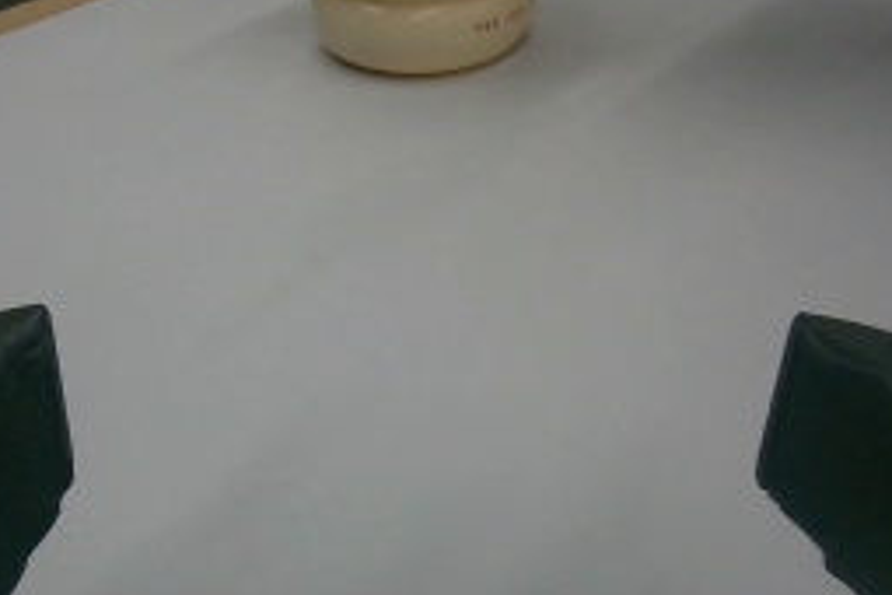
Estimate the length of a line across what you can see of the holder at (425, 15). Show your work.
Actual span ~ 9.5 cm
Edge pixels: (316, 15), (529, 15)
Span in pixels = 529 - 316 = 213 px
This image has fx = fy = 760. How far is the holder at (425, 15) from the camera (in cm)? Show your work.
Depth = focal length * actual span / span in pixels = 760 * 9.5 / 213 = 33.9 cm
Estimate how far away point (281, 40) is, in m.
0.385
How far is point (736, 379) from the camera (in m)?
0.202
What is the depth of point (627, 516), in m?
0.174
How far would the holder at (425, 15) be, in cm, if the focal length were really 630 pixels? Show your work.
Depth = focal length * actual span / span in pixels = 630 * 9.5 / 213 = 28.1 cm
